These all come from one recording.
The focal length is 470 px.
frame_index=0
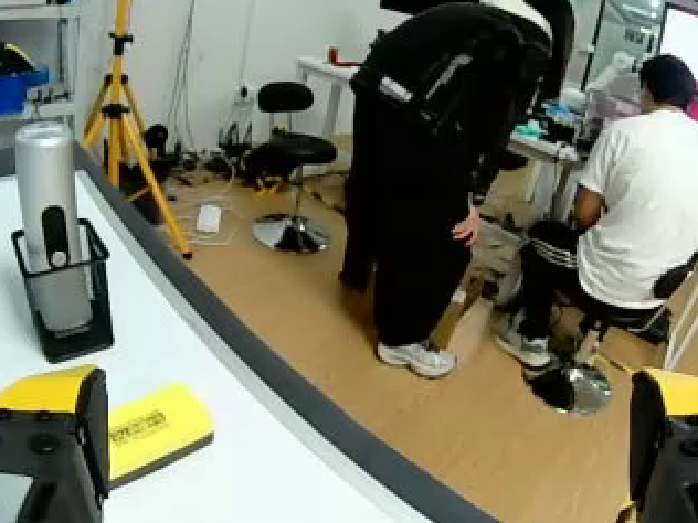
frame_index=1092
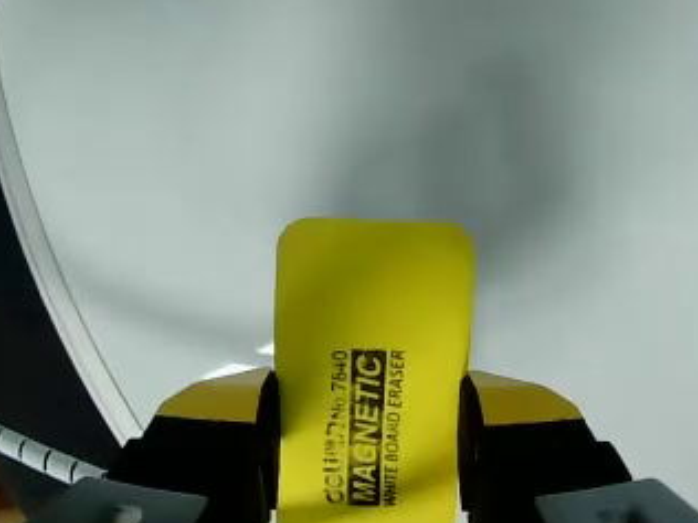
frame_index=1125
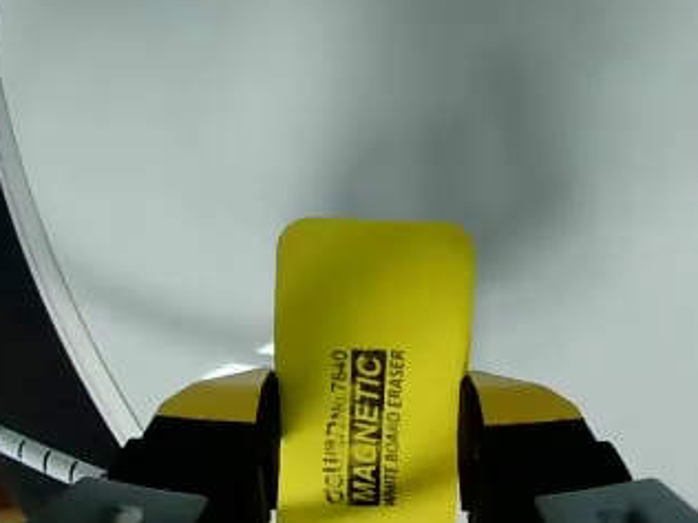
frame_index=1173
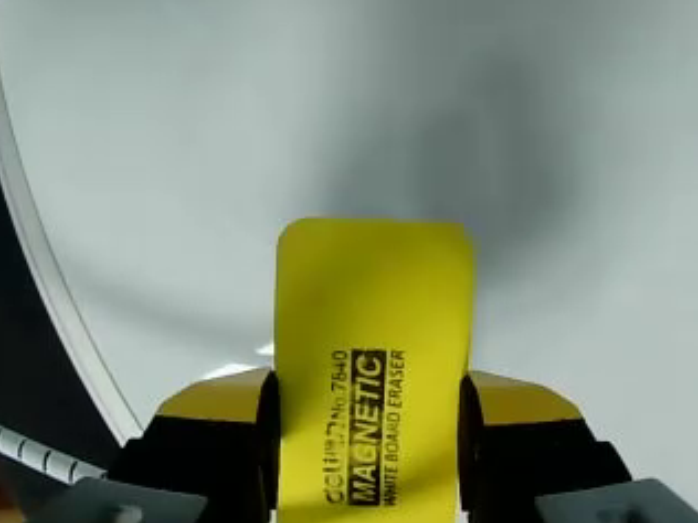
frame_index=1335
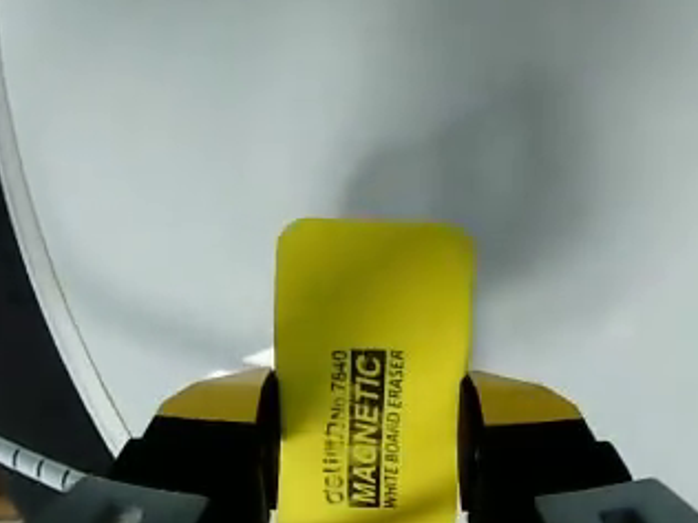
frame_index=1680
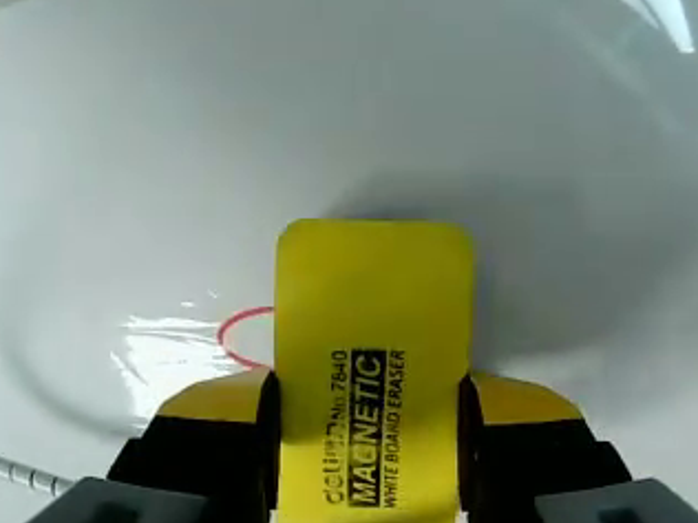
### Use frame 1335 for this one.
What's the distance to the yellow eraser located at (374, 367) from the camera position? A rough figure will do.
0.1 metres.

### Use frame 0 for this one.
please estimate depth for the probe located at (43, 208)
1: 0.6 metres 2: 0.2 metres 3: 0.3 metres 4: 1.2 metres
3

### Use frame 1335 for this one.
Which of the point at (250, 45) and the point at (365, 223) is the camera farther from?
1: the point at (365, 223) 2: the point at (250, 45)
2

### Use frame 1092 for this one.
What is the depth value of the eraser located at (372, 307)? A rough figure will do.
0.1 metres.

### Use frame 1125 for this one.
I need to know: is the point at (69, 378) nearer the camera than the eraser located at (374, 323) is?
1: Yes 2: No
2

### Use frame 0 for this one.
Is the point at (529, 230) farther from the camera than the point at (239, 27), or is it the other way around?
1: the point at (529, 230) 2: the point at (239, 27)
2

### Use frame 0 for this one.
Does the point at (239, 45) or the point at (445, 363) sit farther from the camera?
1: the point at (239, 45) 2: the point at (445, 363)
1

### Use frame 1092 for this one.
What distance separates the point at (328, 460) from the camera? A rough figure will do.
0.1 metres.

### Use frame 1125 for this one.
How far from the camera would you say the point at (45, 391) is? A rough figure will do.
0.2 metres.

